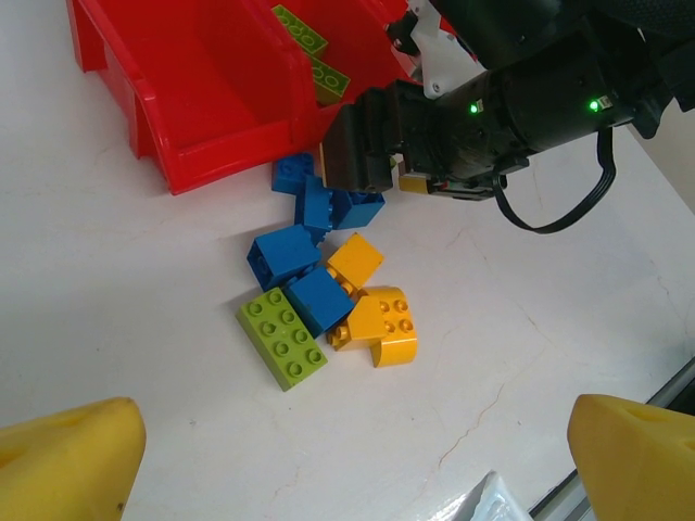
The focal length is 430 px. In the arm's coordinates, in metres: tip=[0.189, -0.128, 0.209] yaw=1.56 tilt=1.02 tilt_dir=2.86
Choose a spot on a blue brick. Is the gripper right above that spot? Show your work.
Blue brick: at (280, 254)
Spot straight below the gripper: (224, 470)
Gap right in the picture ≈ 0.017 m
Gap up in the picture ≈ 0.134 m
Picture right, in the arm's axes = (cos(yaw), sin(yaw)) = (cos(1.56), sin(1.56)) = (0.011, 1.000)
Picture up, in the arm's axes = (-sin(yaw), cos(yaw)) = (-1.000, 0.011)
Move = gap right · picture right + gap up · picture up = 0.017 · (0.011, 1.000) + 0.134 · (-1.000, 0.011) = (-0.134, 0.018) m
Goal = tip + move = (0.189, -0.128) + (-0.134, 0.018) = (0.055, -0.110) m
Length of the move = √((-0.134)² + 0.018²) = 0.135 m
Lined up (within 0.02 m)? 0.135 ≥ 0.02, so no
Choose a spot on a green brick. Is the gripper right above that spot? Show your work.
Green brick: at (286, 346)
Spot straight below the gripper: (224, 470)
Gap right in the picture ≈ 0.027 m
Gap up in the picture ≈ 0.073 m
Picture right, in the arm's axes = (cos(yaw), sin(yaw)) = (cos(1.56), sin(1.56)) = (0.011, 1.000)
Picture up, in the arm's axes = (-sin(yaw), cos(yaw)) = (-1.000, 0.011)
Move = gap right · picture right + gap up · picture up = 0.027 · (0.011, 1.000) + 0.073 · (-1.000, 0.011) = (-0.073, 0.028) m
Goal = tip + move = (0.189, -0.128) + (-0.073, 0.028) = (0.116, -0.100) m
Length of the move = √((-0.073)² + 0.028²) = 0.078 m
Lined up (within 0.02 m)? 0.078 ≥ 0.02, so no
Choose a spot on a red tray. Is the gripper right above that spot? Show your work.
Red tray: at (209, 76)
Spot straight below the gripper: (224, 470)
Gap right in the picture ≈ -0.056 m
Gap up in the picture ≈ 0.315 m
Picture right, in the arm's axes = (cos(yaw), sin(yaw)) = (cos(1.56), sin(1.56)) = (0.011, 1.000)
Picture up, in the arm's axes = (-sin(yaw), cos(yaw)) = (-1.000, 0.011)
Move = gap right · picture right + gap up · picture up = -0.056 · (0.011, 1.000) + 0.315 · (-1.000, 0.011) = (-0.316, -0.053) m
Goal = tip + move = (0.189, -0.128) + (-0.316, -0.053) = (-0.127, -0.181) m
Length of the move = √((-0.316)² + (-0.053)²) = 0.320 m
Lined up (within 0.02 m)? 0.320 ≥ 0.02, so no
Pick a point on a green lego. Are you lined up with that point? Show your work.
Green lego: at (331, 84)
Spot straight below the gripper: (224, 470)
Gap right in the picture ≈ 0.053 m
Gap up in the picture ≈ 0.335 m
Picture right, in the arm's axes = (cos(yaw), sin(yaw)) = (cos(1.56), sin(1.56)) = (0.011, 1.000)
Picture up, in the arm's axes = (-sin(yaw), cos(yaw)) = (-1.000, 0.011)
Move = gap right · picture right + gap up · picture up = 0.053 · (0.011, 1.000) + 0.335 · (-1.000, 0.011) = (-0.334, 0.057) m
Goal = tip + move = (0.189, -0.128) + (-0.334, 0.057) = (-0.145, -0.071) m
Length of the move = √((-0.334)² + 0.057²) = 0.339 m
Lined up (within 0.02 m)? 0.339 ≥ 0.02, so no
